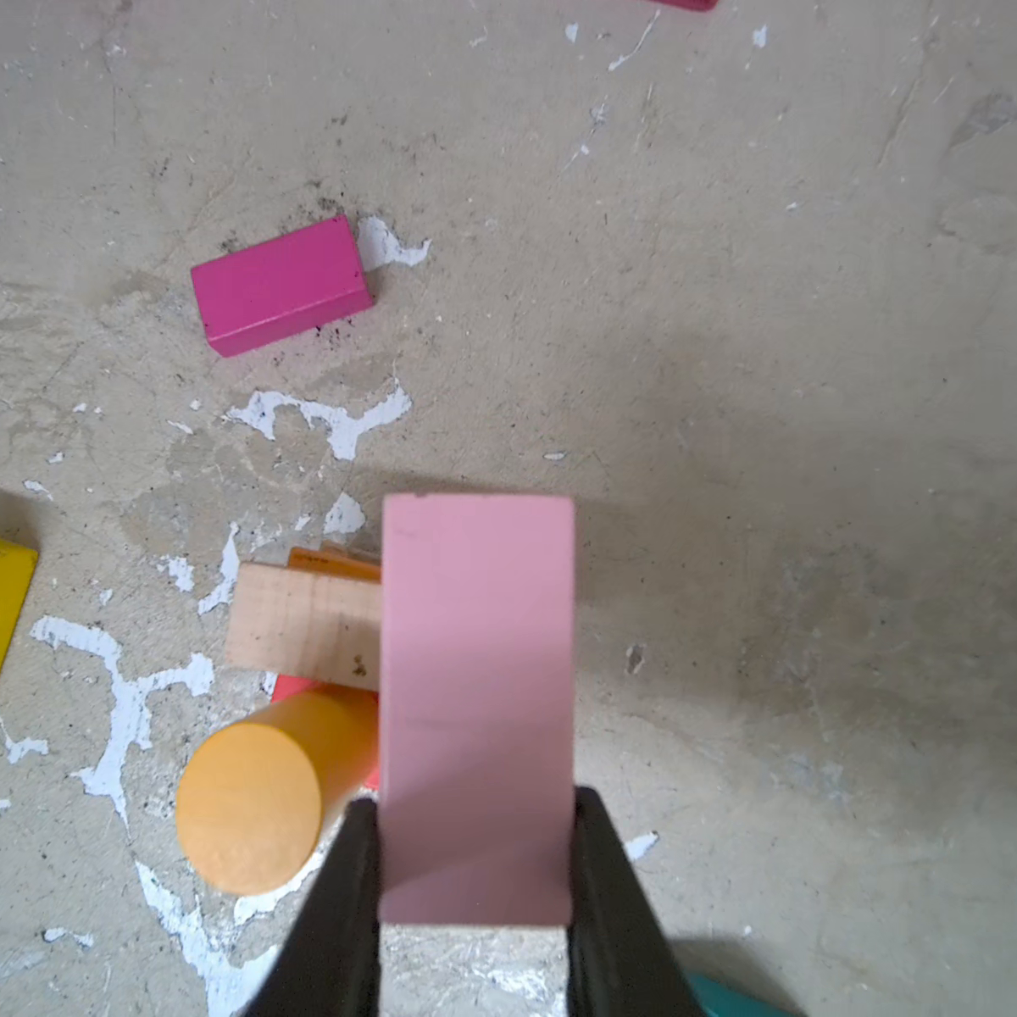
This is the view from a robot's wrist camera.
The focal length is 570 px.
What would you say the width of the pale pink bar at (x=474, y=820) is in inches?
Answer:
1.1 inches
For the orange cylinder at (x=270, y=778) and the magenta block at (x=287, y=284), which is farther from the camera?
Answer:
the magenta block
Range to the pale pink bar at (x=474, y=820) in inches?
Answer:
3.3 inches
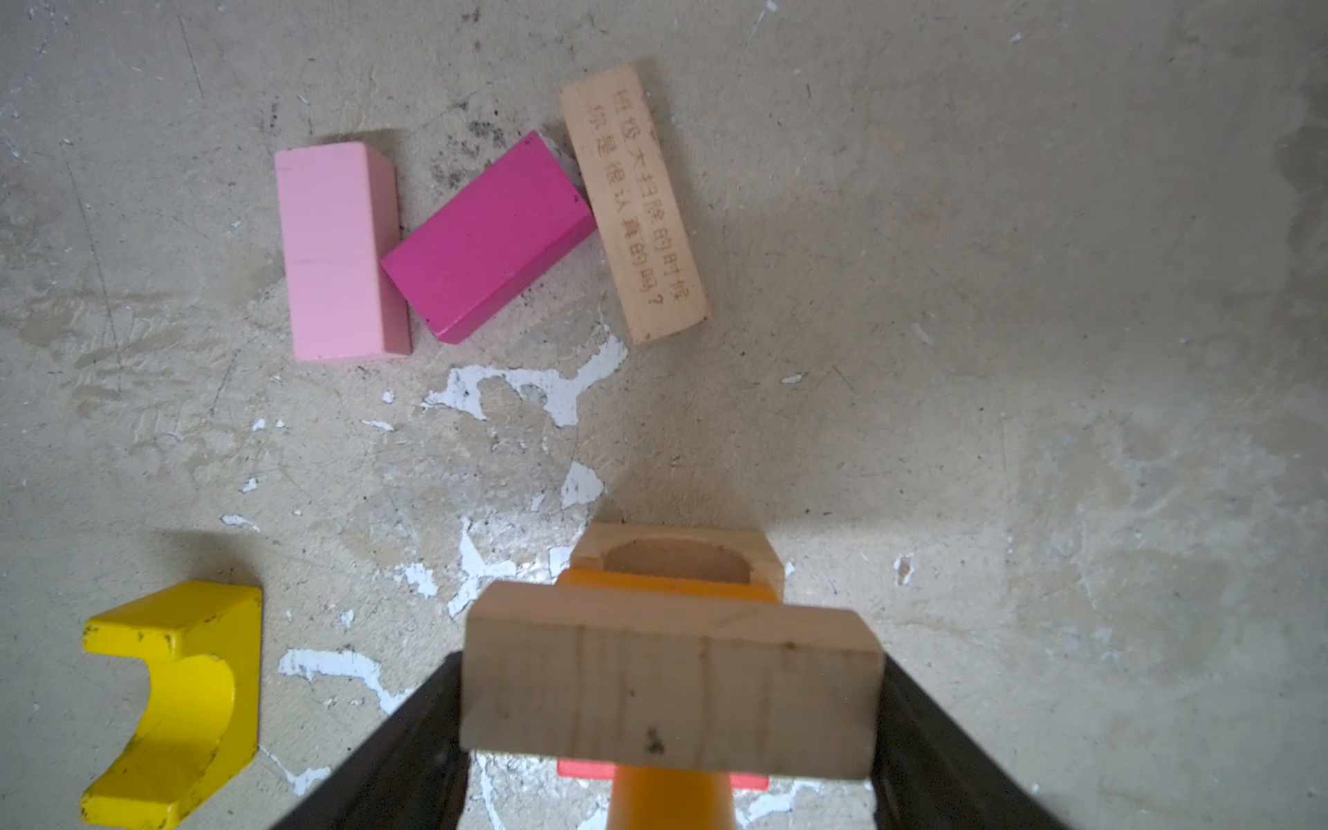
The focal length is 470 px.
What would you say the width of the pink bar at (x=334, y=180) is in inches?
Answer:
1.2 inches
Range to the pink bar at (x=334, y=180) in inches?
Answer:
5.6 inches
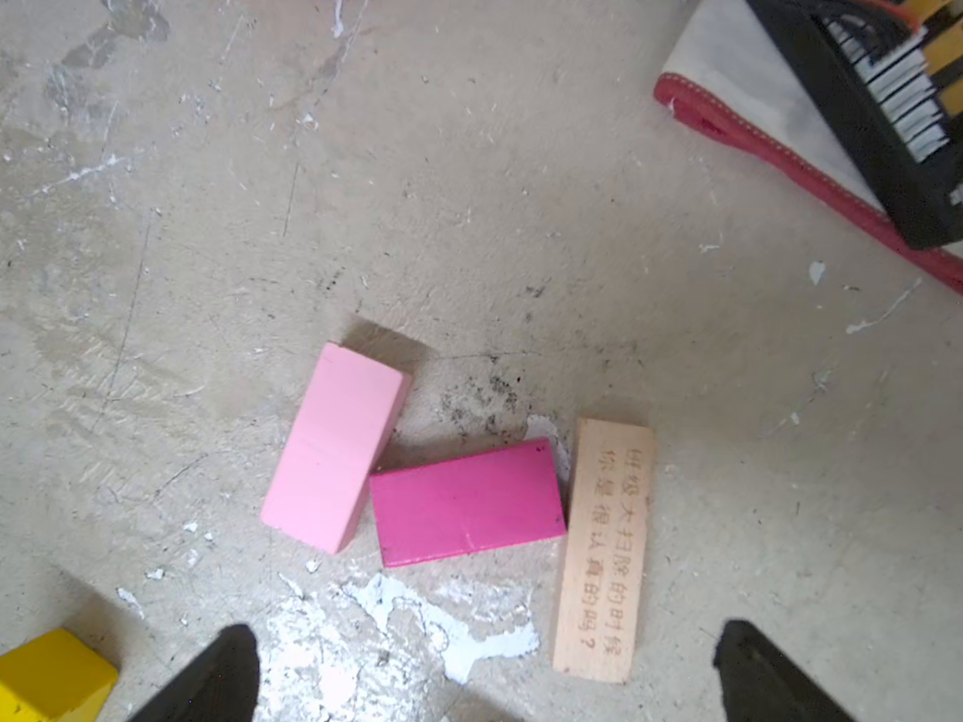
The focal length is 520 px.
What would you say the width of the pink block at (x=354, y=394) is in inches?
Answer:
1.2 inches
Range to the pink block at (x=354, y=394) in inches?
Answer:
6.8 inches
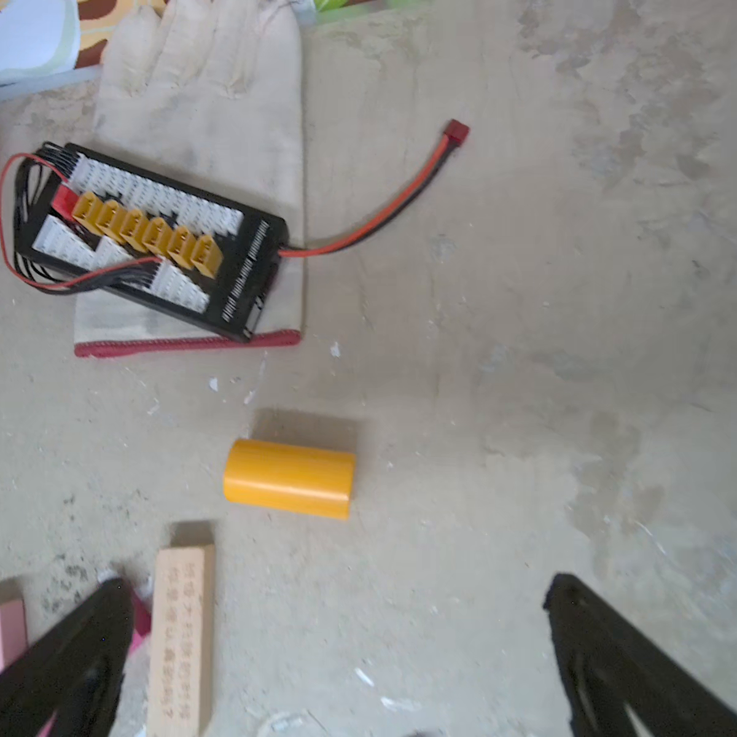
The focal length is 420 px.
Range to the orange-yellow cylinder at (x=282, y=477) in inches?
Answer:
7.6 inches
